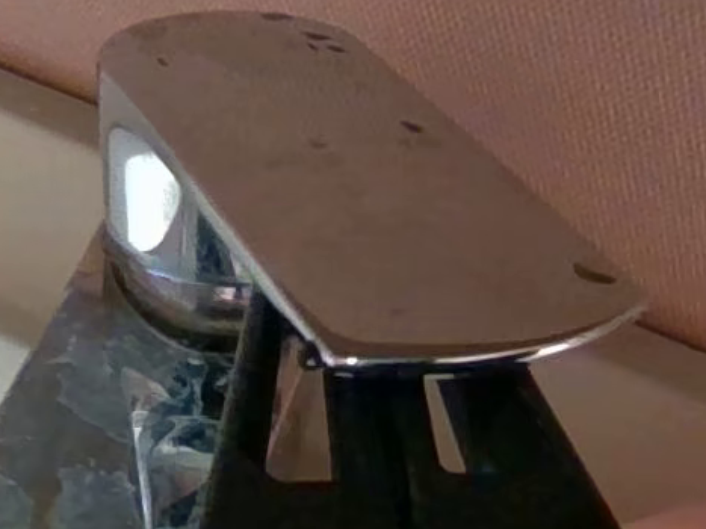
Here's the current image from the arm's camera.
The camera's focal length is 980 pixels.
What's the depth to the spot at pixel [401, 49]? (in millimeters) 188 millimeters.
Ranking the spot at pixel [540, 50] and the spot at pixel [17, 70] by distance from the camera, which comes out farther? The spot at pixel [17, 70].
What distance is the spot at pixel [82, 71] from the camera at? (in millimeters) 225 millimeters.
